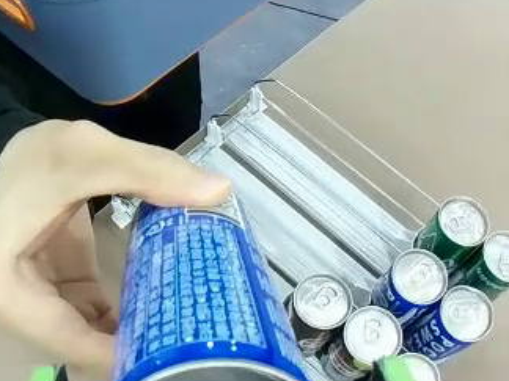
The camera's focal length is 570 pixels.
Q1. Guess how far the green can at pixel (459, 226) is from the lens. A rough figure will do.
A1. 49 cm.

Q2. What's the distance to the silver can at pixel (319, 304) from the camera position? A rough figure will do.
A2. 48 cm.

